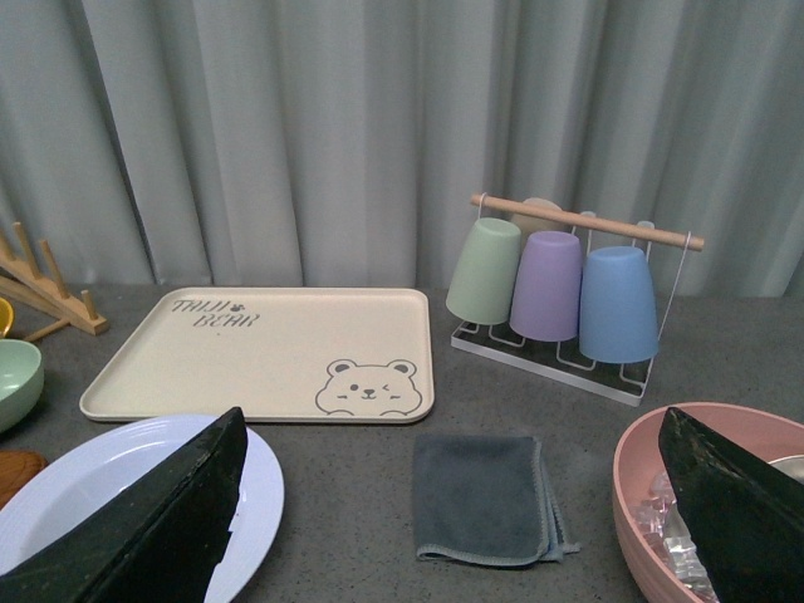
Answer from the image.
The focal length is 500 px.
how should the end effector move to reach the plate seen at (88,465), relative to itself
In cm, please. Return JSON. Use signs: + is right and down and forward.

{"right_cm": -28.2, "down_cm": 26.5, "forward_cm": 22.7}

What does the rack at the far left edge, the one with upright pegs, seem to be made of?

It seems to be made of light-coloured wood.

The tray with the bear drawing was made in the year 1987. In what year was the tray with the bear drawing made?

In 1987

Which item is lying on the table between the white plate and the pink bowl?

A folded dark grey cloth

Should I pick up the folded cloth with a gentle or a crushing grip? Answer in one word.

Gentle

